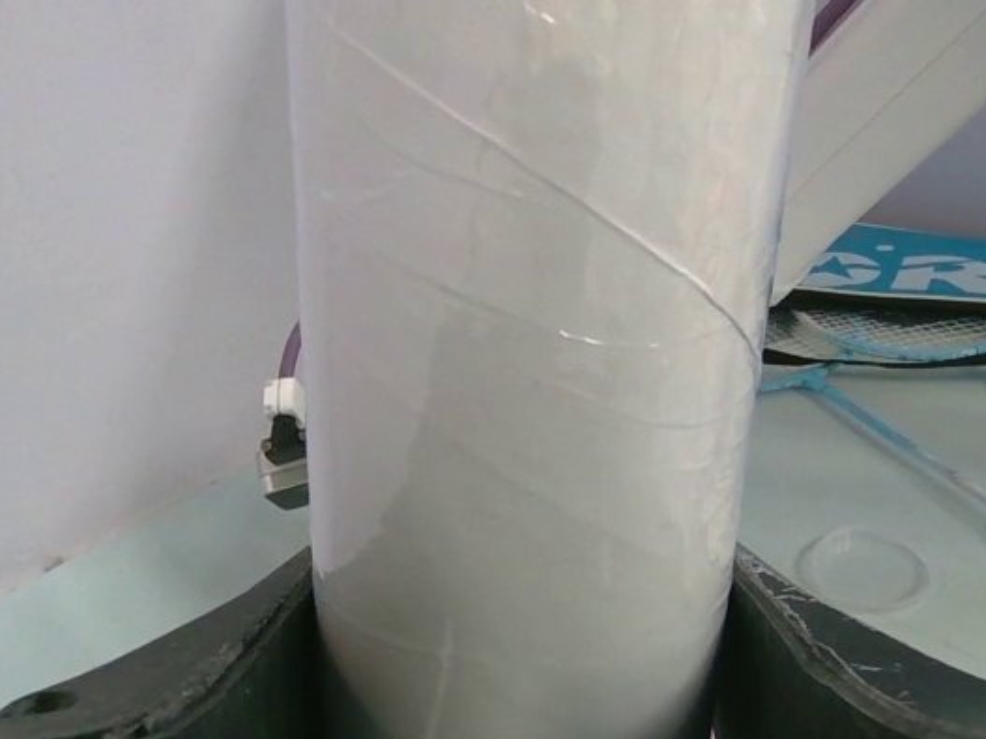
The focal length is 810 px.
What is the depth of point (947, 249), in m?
0.730
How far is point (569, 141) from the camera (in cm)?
7.5
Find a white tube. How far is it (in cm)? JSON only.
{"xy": [541, 139], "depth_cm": 7.5}
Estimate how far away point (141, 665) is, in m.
0.087
